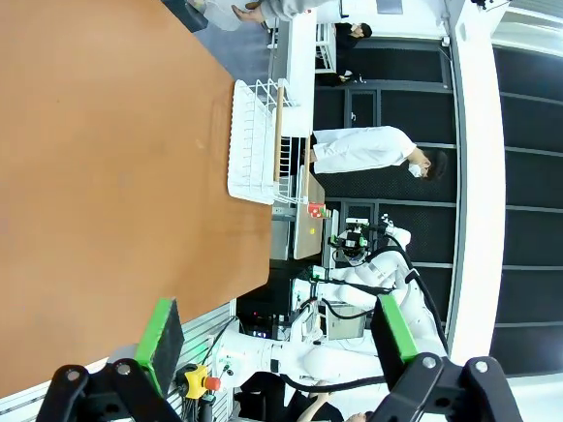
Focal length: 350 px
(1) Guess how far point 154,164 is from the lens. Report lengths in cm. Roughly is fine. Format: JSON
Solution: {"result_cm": 56}
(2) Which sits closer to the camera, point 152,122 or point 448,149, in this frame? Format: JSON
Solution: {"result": "point 152,122"}
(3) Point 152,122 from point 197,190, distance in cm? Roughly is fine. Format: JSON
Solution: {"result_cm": 20}
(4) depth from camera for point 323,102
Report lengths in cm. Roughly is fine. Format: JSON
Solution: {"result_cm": 544}
